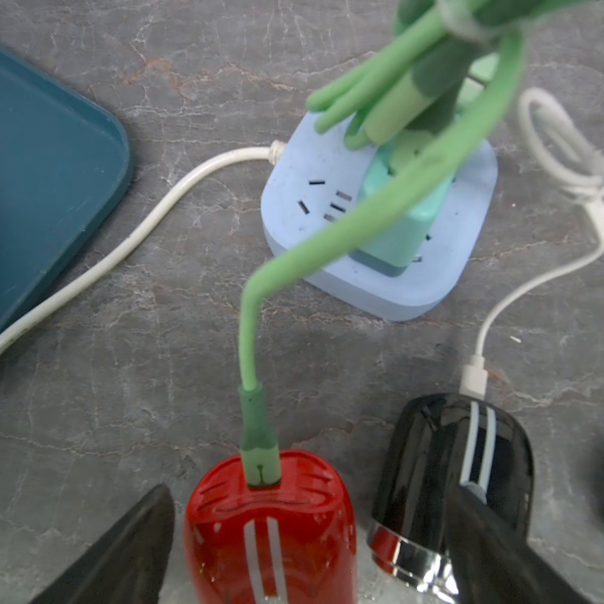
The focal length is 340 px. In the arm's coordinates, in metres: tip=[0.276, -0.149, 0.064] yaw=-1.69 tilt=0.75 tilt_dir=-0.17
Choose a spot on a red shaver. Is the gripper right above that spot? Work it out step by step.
Red shaver: pixel (269, 542)
Where the gripper would land: (310, 491)
Error right in the picture ≈ -0.012 m
Error up in the picture ≈ -0.012 m
Picture right, in the arm's axes = (cos(yaw), sin(yaw)) = (cos(-1.69), sin(-1.69)) = (-0.119, -0.993)
Picture up, in the arm's axes = (-sin(yaw), cos(yaw)) = (0.993, -0.119)
Move = error right × picture right + error up × picture up = -0.012 × (-0.119, -0.993) + (-0.012) × (0.993, -0.119) = (-0.010, 0.013) m
New position = tip + move = (0.276, -0.149) + (-0.010, 0.013) = (0.266, -0.136) m
Distance to move = √((-0.010)² + 0.013²) = 0.016 m
Lined up (within 0.02 m)? 0.016 < 0.02, so yes
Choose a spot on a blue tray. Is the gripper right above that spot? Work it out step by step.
Blue tray: pixel (20, 152)
Where the gripper would land: (310, 491)
Error right in the picture ≈ -0.160 m
Error up in the picture ≈ 0.154 m
Picture right, in the arm's axes = (cos(yaw), sin(yaw)) = (cos(-1.69), sin(-1.69)) = (-0.119, -0.993)
Picture up, in the arm's axes = (-sin(yaw), cos(yaw)) = (0.993, -0.119)
Move = error right × picture right + error up × picture up = -0.160 × (-0.119, -0.993) + 0.154 × (0.993, -0.119) = (0.172, 0.141) m
New position = tip + move = (0.276, -0.149) + (0.172, 0.141) = (0.448, -0.008) m
Distance to move = √(0.172² + 0.141²) = 0.222 m
Lined up (within 0.02 m)? 0.222 ≥ 0.02, so no
